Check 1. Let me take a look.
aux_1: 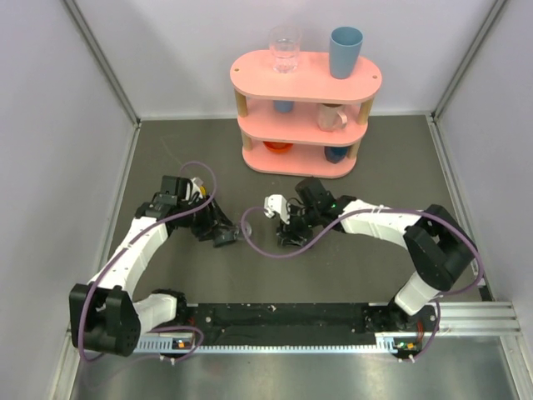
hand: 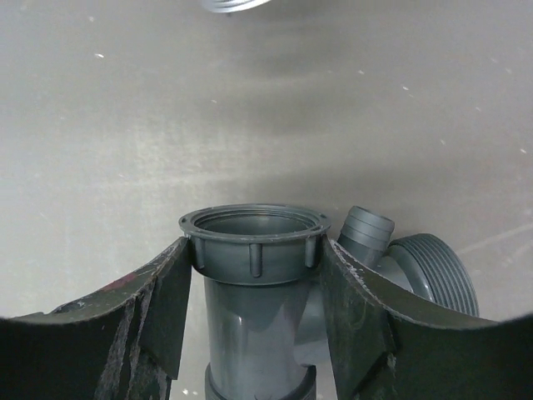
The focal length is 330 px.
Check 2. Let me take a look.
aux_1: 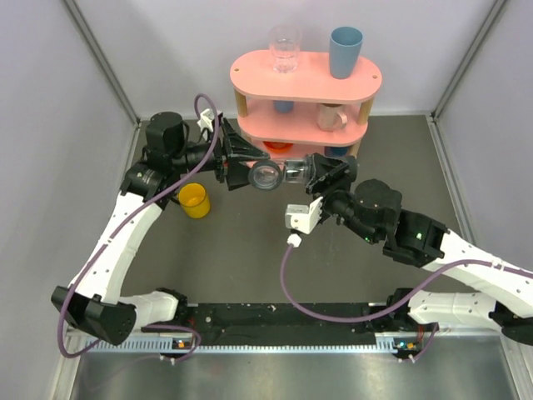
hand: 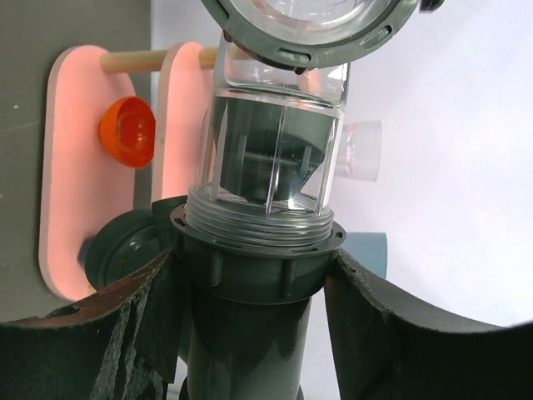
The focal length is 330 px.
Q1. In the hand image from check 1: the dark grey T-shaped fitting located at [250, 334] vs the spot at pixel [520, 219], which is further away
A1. The spot at pixel [520, 219]

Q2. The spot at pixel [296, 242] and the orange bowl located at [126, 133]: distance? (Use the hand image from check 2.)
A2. ~49.2cm

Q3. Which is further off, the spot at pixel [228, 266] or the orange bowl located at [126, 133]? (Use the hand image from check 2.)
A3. The orange bowl located at [126, 133]

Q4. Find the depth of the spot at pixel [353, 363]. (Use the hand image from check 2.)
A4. ~9.8cm

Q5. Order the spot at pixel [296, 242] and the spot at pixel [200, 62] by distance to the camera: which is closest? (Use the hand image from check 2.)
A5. The spot at pixel [296, 242]

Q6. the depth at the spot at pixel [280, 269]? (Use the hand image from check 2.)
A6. ~10.8cm

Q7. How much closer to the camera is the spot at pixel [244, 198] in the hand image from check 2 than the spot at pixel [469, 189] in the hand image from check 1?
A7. 8.4cm

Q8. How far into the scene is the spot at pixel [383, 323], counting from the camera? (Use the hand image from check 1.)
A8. ~7.3cm

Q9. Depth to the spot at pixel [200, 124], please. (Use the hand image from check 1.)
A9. ~19.3cm

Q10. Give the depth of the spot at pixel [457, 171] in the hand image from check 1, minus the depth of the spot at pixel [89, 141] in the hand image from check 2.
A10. -29.5cm

